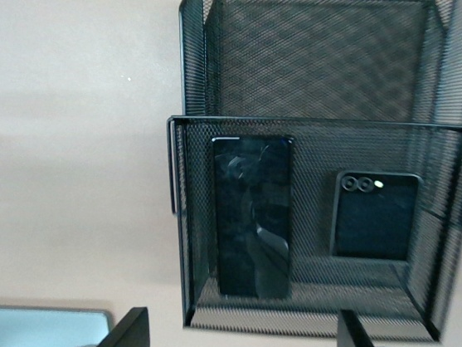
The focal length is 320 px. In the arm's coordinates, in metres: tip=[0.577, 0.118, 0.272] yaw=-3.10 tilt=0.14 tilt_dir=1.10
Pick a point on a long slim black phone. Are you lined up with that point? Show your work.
Long slim black phone: pixel (252, 216)
Where the gripper would land: (264, 231)
Gap right in the picture ≈ -0.009 m
Gap up in the picture ≈ 0.014 m
Picture right, in the arm's axes = (cos(yaw), sin(yaw)) = (cos(-3.10), sin(-3.10)) = (-0.999, -0.042)
Picture up, in the arm's axes = (-sin(yaw), cos(yaw)) = (0.042, -0.999)
Move = gap right * picture right + gap up * picture up = -0.009 * (-0.999, -0.042) + 0.014 * (0.042, -0.999) = (0.010, -0.014) m
New position = tip + move = (0.577, 0.118) + (0.010, -0.014) = (0.587, 0.104) m
Length of the move = sqrt(0.010^2 + (-0.014)^2) = 0.017 m
Lined up (within 0.02 m)? 0.017 < 0.02, so yes
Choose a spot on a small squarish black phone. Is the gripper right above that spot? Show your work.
Small squarish black phone: pixel (373, 215)
Where the gripper would land: (264, 231)
Gap right in the picture ≈ 0.097 m
Gap up in the picture ≈ 0.017 m
Picture right, in the arm's axes = (cos(yaw), sin(yaw)) = (cos(-3.10), sin(-3.10)) = (-0.999, -0.042)
Picture up, in the arm's axes = (-sin(yaw), cos(yaw)) = (0.042, -0.999)
Move = gap right * picture right + gap up * picture up = 0.097 * (-0.999, -0.042) + 0.017 * (0.042, -0.999) = (-0.096, -0.021) m
New position = tip + move = (0.577, 0.118) + (-0.096, -0.021) = (0.481, 0.097) m
Length of the move = sqrt((-0.096)^2 + (-0.021)^2) = 0.098 m
Lined up (within 0.02 m)? 0.098 >= 0.02, so no
